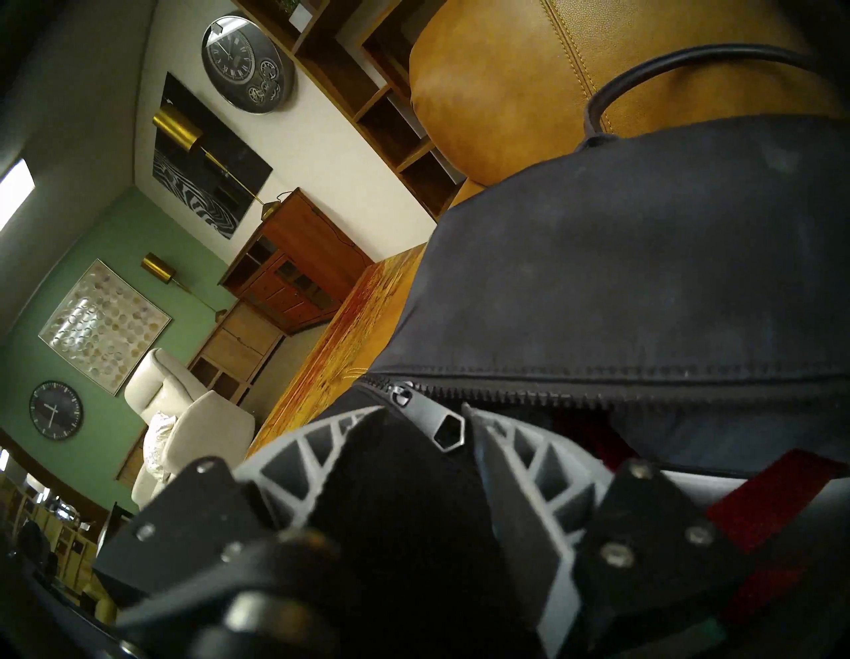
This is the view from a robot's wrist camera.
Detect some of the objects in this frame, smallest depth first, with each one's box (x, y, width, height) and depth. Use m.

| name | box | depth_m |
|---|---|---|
| tan leather chair | [410, 0, 431, 203] | 0.353 |
| wooden bookshelf | [234, 0, 228, 221] | 1.423 |
| round wall clock | [202, 15, 92, 99] | 1.481 |
| gold lamp | [153, 103, 129, 118] | 1.799 |
| white pillow | [143, 412, 34, 70] | 1.831 |
| white armchair | [124, 349, 131, 159] | 1.917 |
| brown wooden cabinet | [219, 189, 154, 145] | 2.414 |
| black framed picture | [152, 73, 120, 166] | 2.822 |
| gold lamp | [141, 253, 86, 70] | 3.148 |
| brown wooden cabinet | [116, 301, 168, 187] | 3.407 |

